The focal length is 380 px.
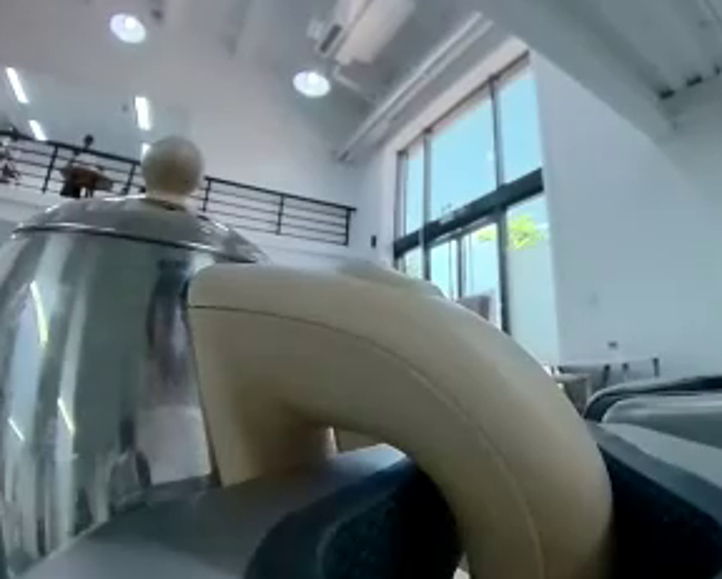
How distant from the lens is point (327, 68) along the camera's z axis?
591.4 centimetres

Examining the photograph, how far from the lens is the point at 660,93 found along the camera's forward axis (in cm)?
197.7

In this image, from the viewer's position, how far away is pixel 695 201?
1902 mm

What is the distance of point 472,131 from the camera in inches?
194.27

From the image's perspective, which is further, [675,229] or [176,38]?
[176,38]

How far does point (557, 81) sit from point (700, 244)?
2.28 m

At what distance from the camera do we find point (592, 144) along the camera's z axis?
2.73 metres

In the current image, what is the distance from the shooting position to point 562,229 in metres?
3.04

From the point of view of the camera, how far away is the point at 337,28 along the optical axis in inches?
175.51

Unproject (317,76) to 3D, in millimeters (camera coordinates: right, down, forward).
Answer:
(-859, -3258, 5620)

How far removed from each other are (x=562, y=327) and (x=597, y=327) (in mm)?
370

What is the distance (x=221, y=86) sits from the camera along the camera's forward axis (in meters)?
6.56

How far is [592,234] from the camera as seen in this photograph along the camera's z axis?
8.988 ft

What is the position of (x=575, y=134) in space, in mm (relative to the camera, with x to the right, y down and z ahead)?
(1904, -1452, 2908)

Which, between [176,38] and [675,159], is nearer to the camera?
[675,159]

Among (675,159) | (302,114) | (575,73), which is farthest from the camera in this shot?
(302,114)

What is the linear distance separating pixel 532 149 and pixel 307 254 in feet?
14.44

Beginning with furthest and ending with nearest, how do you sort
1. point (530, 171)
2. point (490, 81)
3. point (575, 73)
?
point (490, 81), point (530, 171), point (575, 73)

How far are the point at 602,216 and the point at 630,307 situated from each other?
0.81 metres

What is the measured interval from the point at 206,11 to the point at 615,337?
7.41m

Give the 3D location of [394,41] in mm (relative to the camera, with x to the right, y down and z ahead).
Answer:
(276, -3642, 5006)

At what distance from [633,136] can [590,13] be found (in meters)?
1.33

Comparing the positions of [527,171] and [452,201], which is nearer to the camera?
[527,171]
